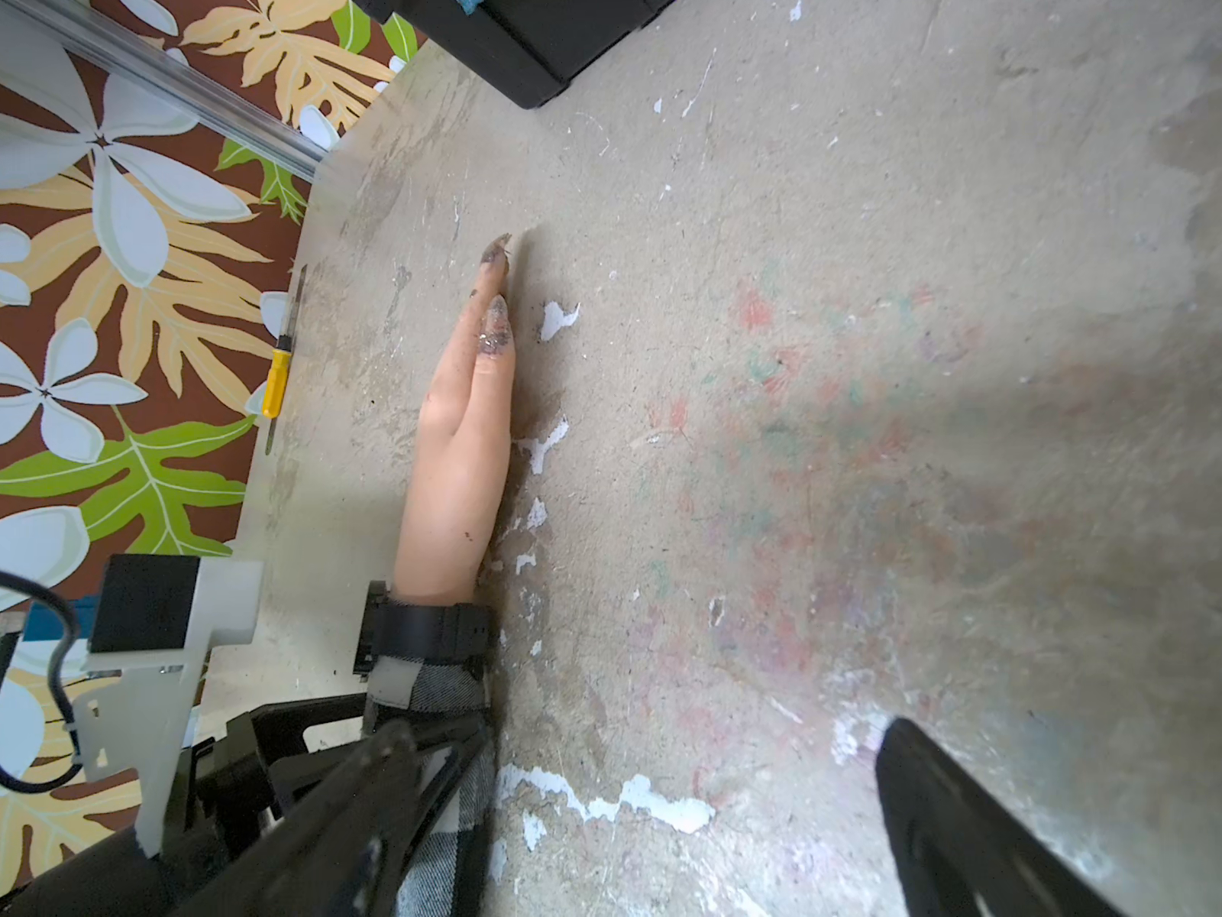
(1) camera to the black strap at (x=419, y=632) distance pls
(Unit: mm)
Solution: That's 228 millimetres.
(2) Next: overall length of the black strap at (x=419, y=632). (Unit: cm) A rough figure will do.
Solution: I'd guess 5 centimetres.
